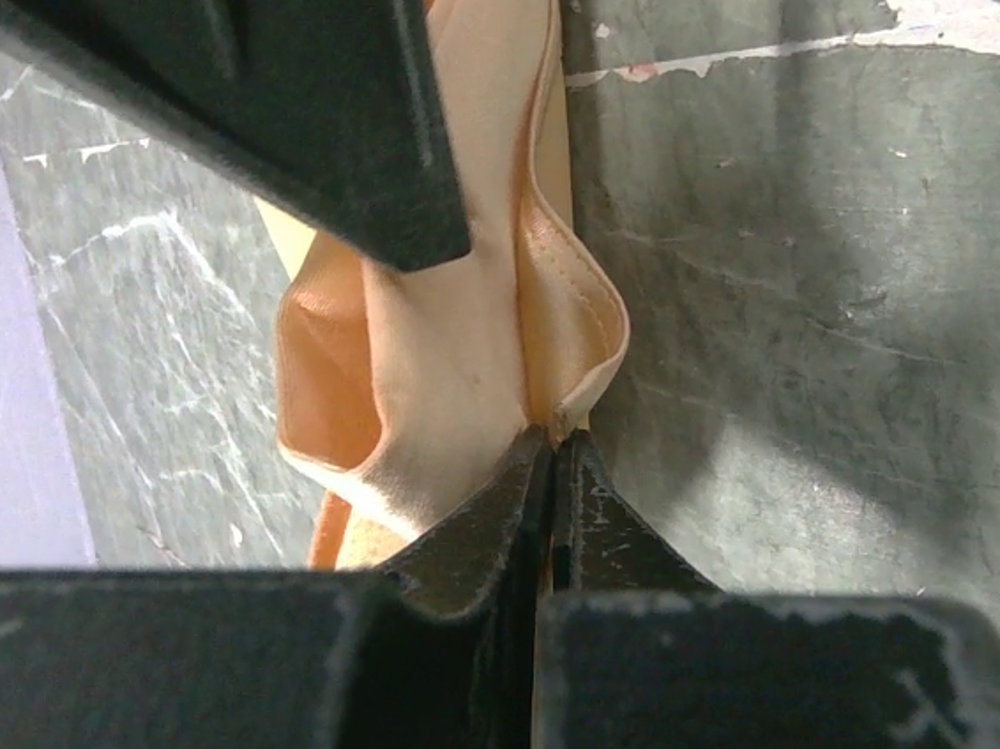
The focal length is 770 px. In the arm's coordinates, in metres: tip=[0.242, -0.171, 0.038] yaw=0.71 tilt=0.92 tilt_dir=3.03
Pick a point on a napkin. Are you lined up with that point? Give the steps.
Napkin: pixel (447, 347)
Spot straight below the gripper: (652, 405)
Error right in the image: about -0.013 m
Error up in the image: about 0.020 m
Image right, in the arm's axes = (cos(yaw), sin(yaw)) = (cos(0.71), sin(0.71)) = (0.758, 0.652)
Image up, in the arm's axes = (-sin(yaw), cos(yaw)) = (-0.652, 0.758)
Move = error right * image right + error up * image up = -0.013 * (0.758, 0.652) + 0.020 * (-0.652, 0.758) = (-0.023, 0.007) m
Goal = tip + move = (0.242, -0.171) + (-0.023, 0.007) = (0.219, -0.164) m
Distance to move = sqrt((-0.023)^2 + 0.007^2) = 0.024 m
Lined up (within 0.02 m)? 0.024 >= 0.02, so no
